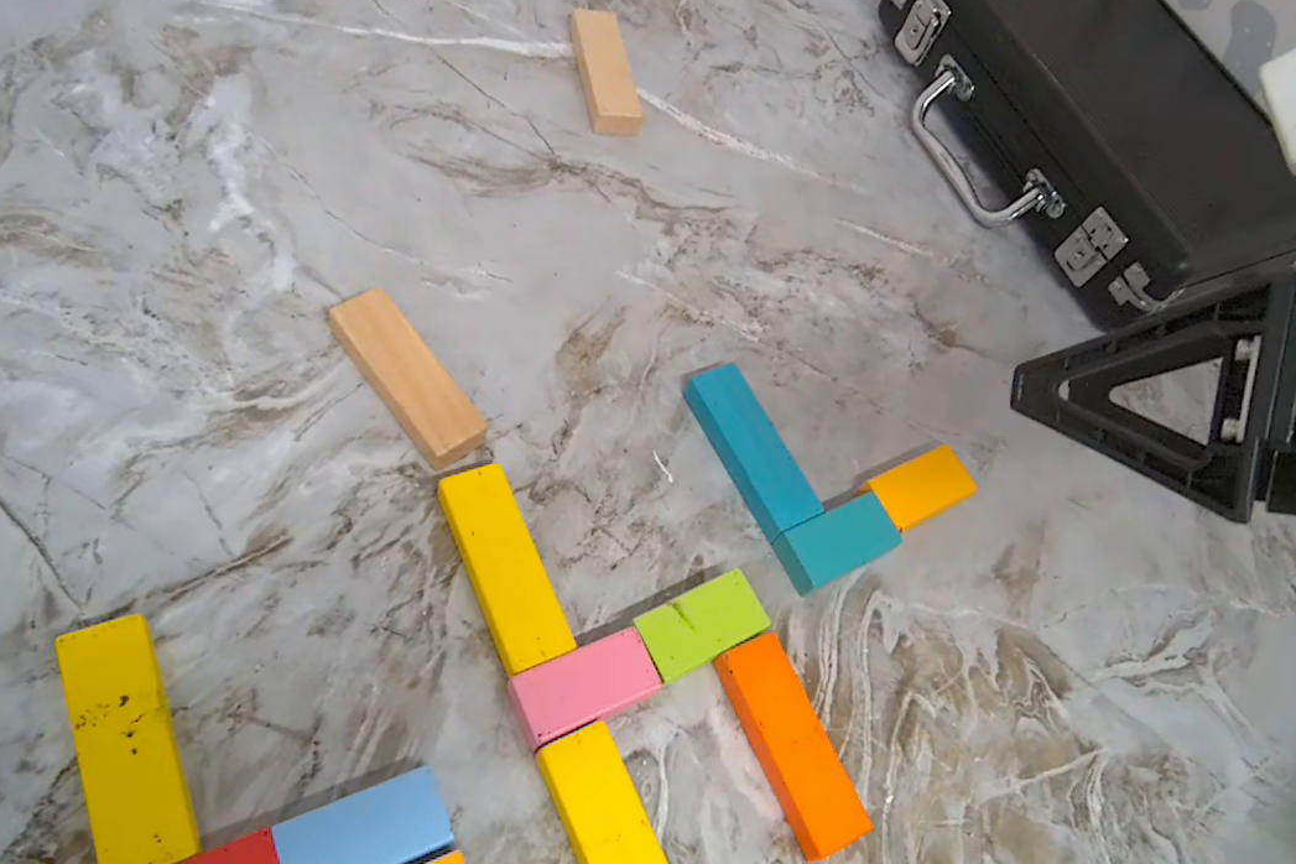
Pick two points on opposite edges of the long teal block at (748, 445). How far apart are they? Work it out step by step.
Actual size ≈ 8.8 cm
Opposite edges: (703, 373), (797, 525)
Apparent size = √((797 - 703)² + (525 - 373)²) = 179 px
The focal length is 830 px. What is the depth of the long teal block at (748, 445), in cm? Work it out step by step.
Depth = focal length · actual size / apparent size = 830 · 8.8 / 179 = 40.8 cm
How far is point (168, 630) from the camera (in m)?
0.331
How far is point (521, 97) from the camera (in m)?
0.507
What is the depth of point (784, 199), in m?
0.525
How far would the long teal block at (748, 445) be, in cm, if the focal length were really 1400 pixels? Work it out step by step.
Depth = focal length · actual size / apparent size = 1400 · 8.8 / 179 = 68.8 cm
